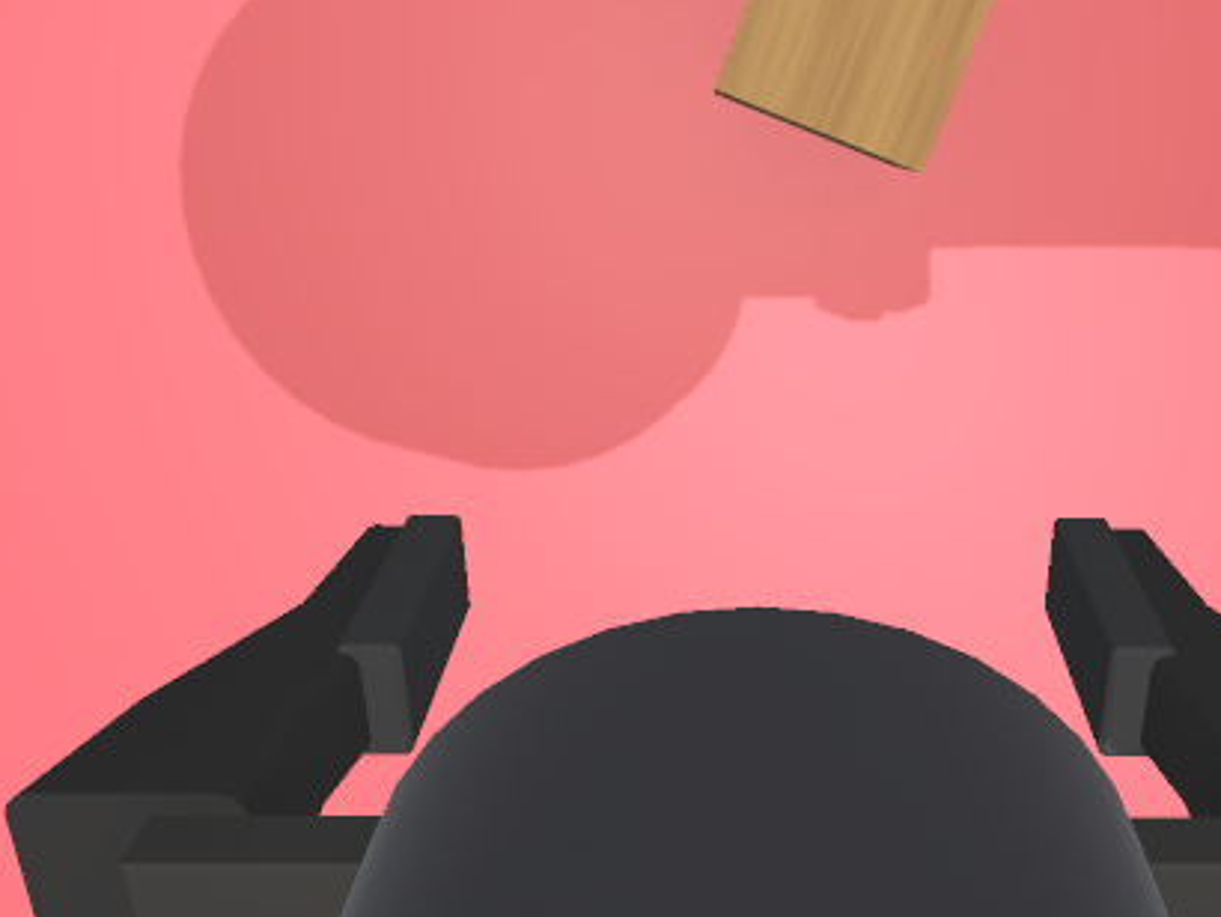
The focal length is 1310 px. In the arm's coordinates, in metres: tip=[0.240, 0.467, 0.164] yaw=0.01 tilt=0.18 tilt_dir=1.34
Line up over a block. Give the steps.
Block: at (862, 19)
Going straight down, the gripper lands at: (738, 406)
Offset right in the picture ~ 0.016 m
Offset up in the picture ~ 0.060 m
Picture right, in the arm's axes = (cos(yaw), sin(yaw)) = (cos(0.01), sin(0.01)) = (1.000, 0.010)
Picture up, in the arm's axes = (-sin(yaw), cos(yaw)) = (-0.010, 1.000)
Move = offset right * picture right + offset up * picture up = 0.016 * (1.000, 0.010) + 0.060 * (-0.010, 1.000) = (0.015, 0.060) m
Target = tip + move = (0.240, 0.467) + (0.015, 0.060) = (0.255, 0.527) m
Distance to move = sqrt(0.015**2 + 0.060**2) = 0.062 m
Lined up already (within 0.02 m)? 0.062 >= 0.02, so no
